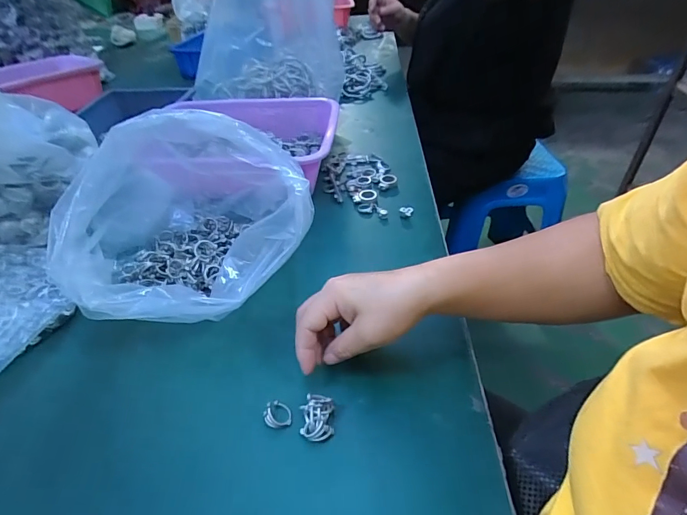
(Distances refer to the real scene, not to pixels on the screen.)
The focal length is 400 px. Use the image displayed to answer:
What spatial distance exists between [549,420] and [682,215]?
0.691 feet

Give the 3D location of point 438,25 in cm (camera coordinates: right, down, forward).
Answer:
(20.4, -49.9, 85.3)

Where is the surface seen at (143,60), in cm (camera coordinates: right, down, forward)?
(-59.3, -58.5, 117.7)

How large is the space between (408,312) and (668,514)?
182mm

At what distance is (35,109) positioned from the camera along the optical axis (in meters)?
0.472

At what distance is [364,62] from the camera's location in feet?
3.248

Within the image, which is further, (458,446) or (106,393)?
(106,393)

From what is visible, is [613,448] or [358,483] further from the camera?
[358,483]

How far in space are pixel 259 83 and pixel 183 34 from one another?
28.51 inches

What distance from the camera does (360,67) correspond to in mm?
957

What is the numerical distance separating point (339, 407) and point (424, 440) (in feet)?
0.239

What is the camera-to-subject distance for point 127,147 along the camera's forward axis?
0.329m

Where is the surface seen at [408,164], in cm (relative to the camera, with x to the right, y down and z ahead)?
(10.7, -15.2, 64.6)

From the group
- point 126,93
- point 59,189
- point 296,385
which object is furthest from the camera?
point 126,93

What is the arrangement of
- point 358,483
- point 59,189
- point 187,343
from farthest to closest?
point 59,189 → point 187,343 → point 358,483

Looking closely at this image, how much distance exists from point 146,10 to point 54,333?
99.66 inches

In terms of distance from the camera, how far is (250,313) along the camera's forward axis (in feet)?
1.350

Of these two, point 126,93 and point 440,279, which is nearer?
point 440,279

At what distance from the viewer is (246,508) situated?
287mm

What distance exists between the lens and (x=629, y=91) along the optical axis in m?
2.299

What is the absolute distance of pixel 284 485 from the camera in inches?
11.77

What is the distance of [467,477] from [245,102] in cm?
61.7

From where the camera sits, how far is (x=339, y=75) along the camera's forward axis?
2.917 feet
